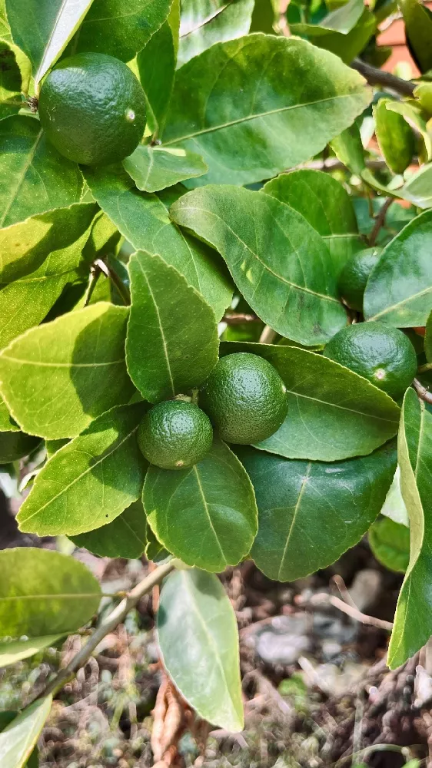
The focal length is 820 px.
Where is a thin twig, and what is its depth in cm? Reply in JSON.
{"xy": [109, 627], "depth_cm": 38.3}
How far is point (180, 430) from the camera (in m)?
0.28
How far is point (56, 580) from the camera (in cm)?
34.9
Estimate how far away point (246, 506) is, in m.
0.30
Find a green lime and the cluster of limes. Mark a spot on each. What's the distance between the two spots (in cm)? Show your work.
Green lime: pixel (92, 109), depth ~ 27.7 cm
Cluster of limes: pixel (222, 408), depth ~ 29.1 cm
Difference in the image plane ~ 11.1 cm
Depth difference = 29.1 - 27.7 = 1.4 cm
Straight-line distance = sqrt(difference in the image plane**2 + depth difference**2) = sqrt(11.1**2 + 1.4**2) = 11.2 cm
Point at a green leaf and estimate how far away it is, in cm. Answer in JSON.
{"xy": [264, 112], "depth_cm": 33.7}
